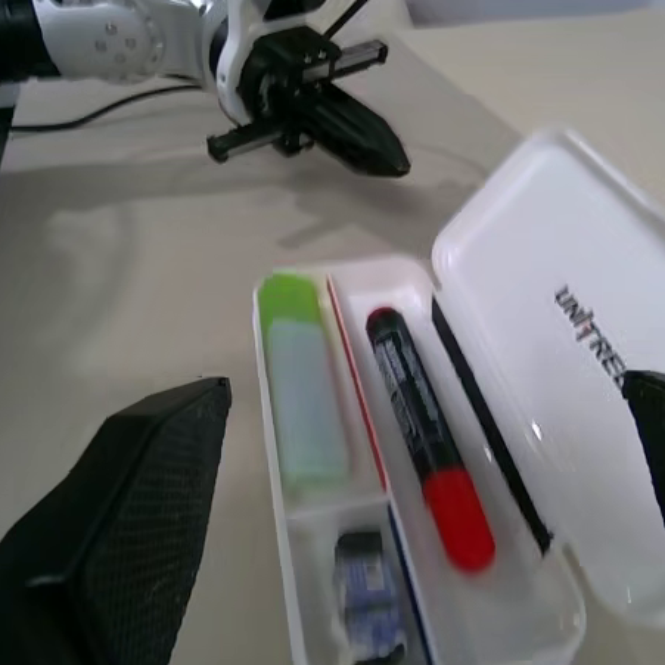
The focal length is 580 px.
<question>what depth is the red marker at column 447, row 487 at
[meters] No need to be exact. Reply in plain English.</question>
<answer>Its depth is about 0.22 m.</answer>
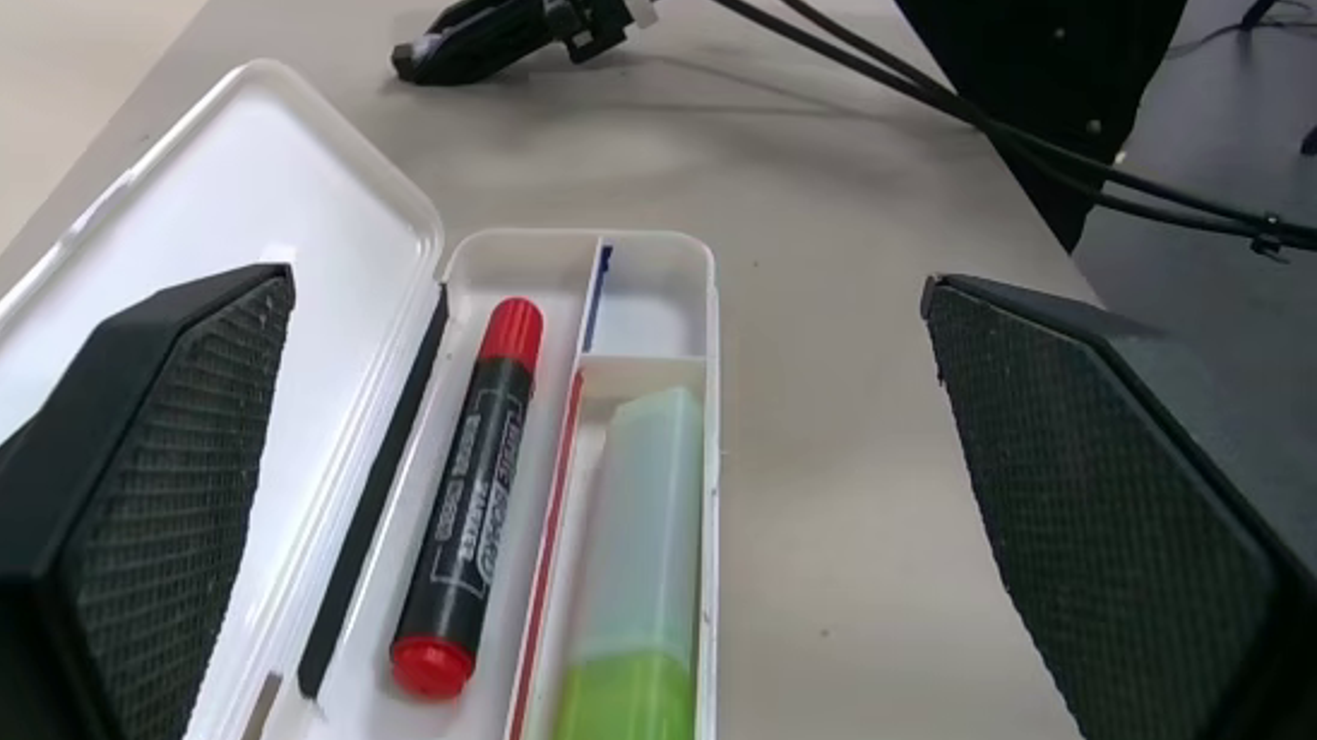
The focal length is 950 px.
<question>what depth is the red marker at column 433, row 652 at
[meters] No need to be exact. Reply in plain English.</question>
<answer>Its depth is about 0.20 m.</answer>
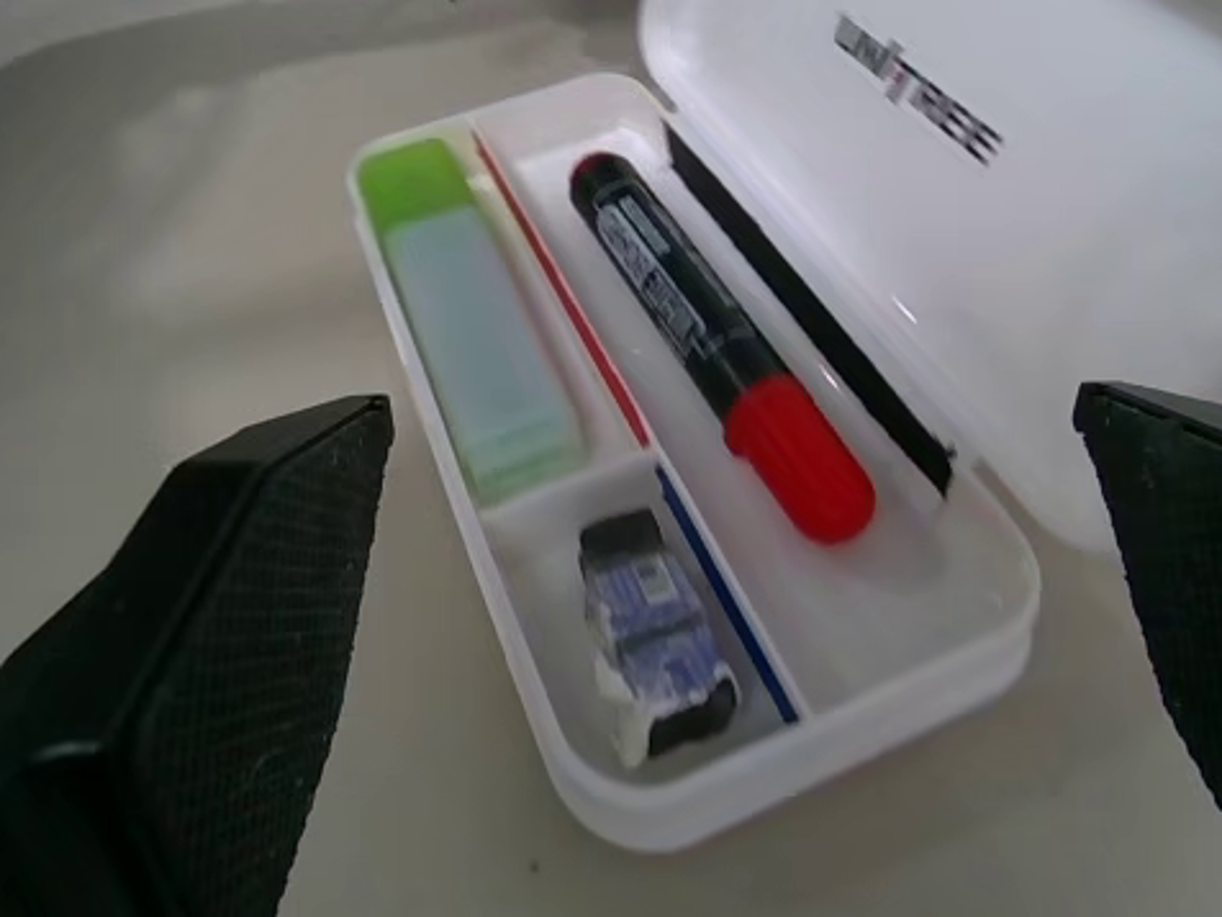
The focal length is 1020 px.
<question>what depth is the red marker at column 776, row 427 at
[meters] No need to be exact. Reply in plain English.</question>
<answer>Its depth is about 0.22 m.</answer>
